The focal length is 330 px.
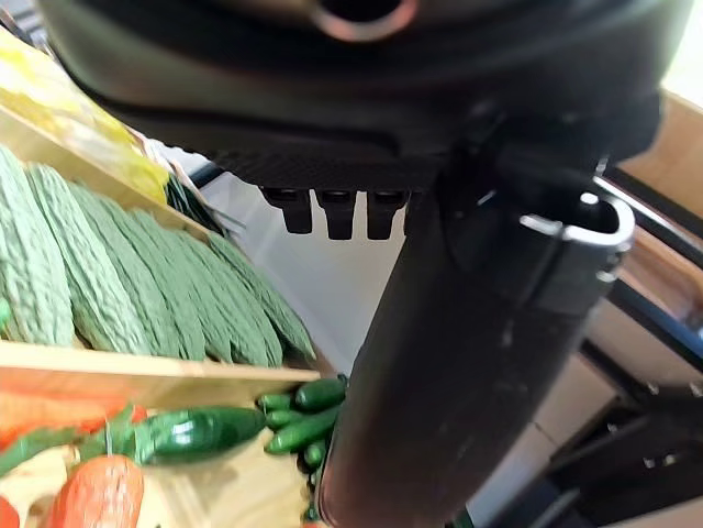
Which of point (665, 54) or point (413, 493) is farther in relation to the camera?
point (413, 493)

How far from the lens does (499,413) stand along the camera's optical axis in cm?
6.3

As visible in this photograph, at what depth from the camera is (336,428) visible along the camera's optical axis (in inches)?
3.86

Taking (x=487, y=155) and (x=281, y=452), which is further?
(x=281, y=452)

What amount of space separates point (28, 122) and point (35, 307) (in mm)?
312

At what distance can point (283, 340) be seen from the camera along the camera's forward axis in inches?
23.20

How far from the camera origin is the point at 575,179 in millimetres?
51

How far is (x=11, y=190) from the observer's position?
0.999 feet

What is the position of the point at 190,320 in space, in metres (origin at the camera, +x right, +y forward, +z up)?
(-0.214, 0.402, -0.051)

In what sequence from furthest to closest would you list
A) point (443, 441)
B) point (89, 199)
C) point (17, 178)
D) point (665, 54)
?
point (89, 199)
point (17, 178)
point (443, 441)
point (665, 54)

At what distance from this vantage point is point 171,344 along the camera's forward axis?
0.349m

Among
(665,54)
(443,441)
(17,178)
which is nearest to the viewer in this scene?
(665,54)

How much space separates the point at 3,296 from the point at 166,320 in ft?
0.437

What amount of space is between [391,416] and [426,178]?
0.051 m

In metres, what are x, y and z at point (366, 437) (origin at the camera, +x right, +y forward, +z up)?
(0.000, 0.079, -0.037)

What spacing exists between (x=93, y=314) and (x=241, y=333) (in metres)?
0.203

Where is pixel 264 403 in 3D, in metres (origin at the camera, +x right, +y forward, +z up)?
(-0.142, 0.459, -0.171)

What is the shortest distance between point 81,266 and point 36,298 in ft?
0.198

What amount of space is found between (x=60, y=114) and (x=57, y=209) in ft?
0.782

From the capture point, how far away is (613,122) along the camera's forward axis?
4.9cm

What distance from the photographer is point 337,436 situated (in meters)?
0.095

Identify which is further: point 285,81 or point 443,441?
point 443,441

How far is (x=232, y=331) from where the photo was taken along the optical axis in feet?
1.543
